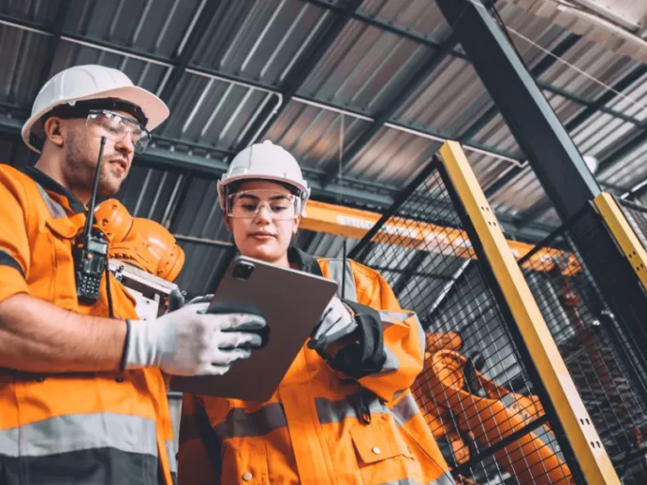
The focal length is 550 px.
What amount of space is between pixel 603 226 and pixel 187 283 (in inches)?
324

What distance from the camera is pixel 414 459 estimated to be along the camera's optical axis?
79.7 inches

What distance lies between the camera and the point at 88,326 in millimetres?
1372

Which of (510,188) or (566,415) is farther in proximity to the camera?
(510,188)

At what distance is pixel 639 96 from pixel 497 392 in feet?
23.1

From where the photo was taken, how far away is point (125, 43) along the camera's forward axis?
21.1 ft

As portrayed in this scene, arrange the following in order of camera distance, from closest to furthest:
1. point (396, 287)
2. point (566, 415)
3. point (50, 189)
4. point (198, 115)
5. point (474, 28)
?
point (50, 189)
point (566, 415)
point (396, 287)
point (474, 28)
point (198, 115)

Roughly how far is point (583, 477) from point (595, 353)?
4.62 meters

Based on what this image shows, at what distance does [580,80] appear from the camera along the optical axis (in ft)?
27.5

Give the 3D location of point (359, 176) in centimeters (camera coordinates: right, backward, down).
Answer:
(57, -897, -108)

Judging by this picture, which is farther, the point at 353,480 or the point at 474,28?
the point at 474,28

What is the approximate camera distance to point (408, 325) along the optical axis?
210 cm

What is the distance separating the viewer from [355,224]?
6.74 m

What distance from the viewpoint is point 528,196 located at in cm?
1023

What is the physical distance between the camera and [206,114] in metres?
7.38

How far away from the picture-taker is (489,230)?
2.57 metres

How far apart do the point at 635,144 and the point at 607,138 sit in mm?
540

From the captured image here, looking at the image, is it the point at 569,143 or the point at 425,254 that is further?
the point at 569,143

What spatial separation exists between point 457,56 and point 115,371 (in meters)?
7.16

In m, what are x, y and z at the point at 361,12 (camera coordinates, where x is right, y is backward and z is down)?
(0.48, -6.80, -2.86)

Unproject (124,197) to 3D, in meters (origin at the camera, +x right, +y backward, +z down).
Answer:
(-2.96, -8.10, -0.68)

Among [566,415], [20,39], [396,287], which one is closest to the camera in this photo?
[566,415]

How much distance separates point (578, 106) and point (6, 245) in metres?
9.16
